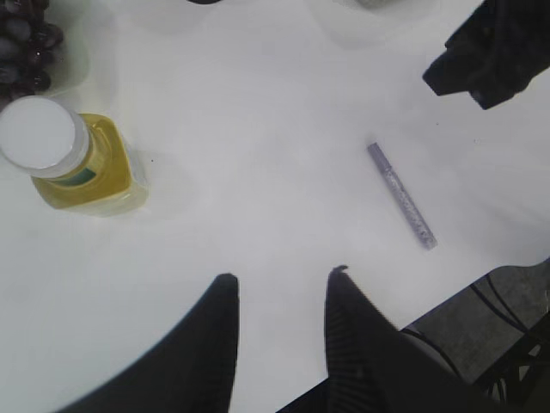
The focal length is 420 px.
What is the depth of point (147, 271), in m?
0.410
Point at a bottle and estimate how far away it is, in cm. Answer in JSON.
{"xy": [82, 168], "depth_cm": 24.1}
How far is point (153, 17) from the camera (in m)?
0.435
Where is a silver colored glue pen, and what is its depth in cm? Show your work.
Position in the image: (417, 223)
Edge pixels: (370, 144), (432, 247)
Size in the image = √((432 - 370)² + (247 - 144)²) = 120 px
Physical size ≈ 13.1 cm
Distance from the camera = focal length × physical size / size in the image = 420 × 13.1 / 120 = 45.9 cm
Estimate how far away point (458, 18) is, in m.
0.500
